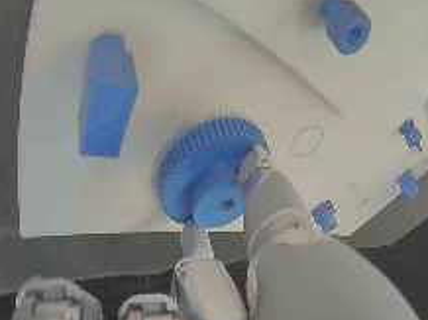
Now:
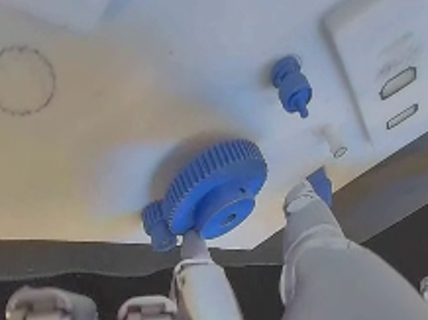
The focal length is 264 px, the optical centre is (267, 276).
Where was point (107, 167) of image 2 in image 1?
[313, 182]
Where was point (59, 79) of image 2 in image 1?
[322, 137]
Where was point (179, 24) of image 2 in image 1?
[375, 113]
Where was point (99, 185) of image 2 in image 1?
[303, 193]
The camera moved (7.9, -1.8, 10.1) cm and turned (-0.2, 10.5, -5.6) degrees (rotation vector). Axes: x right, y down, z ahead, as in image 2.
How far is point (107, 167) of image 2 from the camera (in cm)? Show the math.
Match in image 1: (313, 182)
Lens distortion: too large to triangulate
Estimated depth ≈ 10.5 cm
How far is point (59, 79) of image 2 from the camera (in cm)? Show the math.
Match in image 1: (322, 137)
Lens distortion: too large to triangulate
Estimated depth ≈ 6.0 cm
